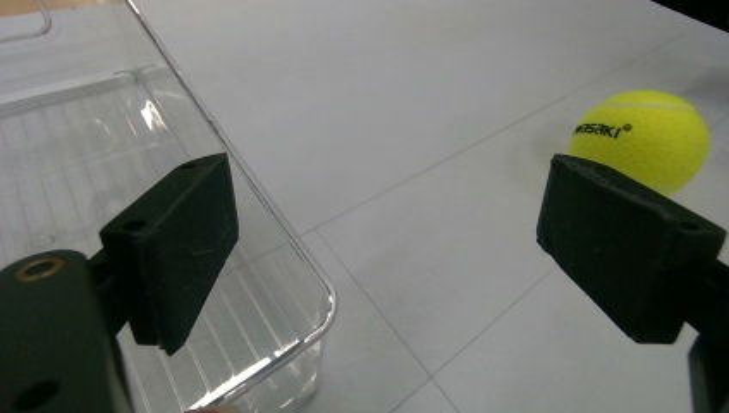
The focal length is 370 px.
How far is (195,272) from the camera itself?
0.257 feet

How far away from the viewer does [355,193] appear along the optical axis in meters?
0.22

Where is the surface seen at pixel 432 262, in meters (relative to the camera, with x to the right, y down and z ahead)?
(0.035, 0.029, 0.195)

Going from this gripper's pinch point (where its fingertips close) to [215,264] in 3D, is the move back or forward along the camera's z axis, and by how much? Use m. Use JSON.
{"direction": "back", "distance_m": 0.020}

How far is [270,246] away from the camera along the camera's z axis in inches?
7.40

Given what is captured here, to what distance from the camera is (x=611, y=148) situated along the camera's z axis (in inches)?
8.11

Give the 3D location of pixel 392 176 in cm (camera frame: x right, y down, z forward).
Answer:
(1.7, -1.9, 23.1)

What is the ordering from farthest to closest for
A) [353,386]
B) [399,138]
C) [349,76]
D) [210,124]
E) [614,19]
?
1. [614,19]
2. [349,76]
3. [399,138]
4. [210,124]
5. [353,386]

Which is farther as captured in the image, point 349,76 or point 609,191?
point 349,76

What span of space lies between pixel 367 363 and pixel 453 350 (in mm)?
40

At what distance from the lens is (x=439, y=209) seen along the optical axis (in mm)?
219

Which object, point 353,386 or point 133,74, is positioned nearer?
point 353,386

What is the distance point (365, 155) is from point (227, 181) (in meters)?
0.15

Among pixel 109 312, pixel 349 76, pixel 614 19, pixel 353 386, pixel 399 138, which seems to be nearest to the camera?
pixel 109 312

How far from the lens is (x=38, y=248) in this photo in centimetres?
17.2

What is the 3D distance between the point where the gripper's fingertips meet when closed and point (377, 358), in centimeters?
8.8

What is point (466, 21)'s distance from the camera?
384 mm

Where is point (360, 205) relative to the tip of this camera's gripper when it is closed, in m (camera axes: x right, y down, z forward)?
(-0.007, 0.004, 0.105)

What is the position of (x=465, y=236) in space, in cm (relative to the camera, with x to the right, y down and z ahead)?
(5.6, 1.7, 20.9)

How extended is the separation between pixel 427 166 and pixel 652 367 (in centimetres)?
15.5

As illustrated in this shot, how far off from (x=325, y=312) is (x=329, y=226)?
4.8 cm

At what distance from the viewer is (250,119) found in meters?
0.25

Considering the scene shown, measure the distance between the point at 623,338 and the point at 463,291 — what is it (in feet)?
0.27

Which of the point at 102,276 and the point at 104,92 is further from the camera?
the point at 104,92

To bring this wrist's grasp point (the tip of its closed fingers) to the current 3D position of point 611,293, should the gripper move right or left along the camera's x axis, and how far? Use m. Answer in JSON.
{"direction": "right", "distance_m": 0.047}

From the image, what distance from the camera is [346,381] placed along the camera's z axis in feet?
0.50

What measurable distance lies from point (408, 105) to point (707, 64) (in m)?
0.35
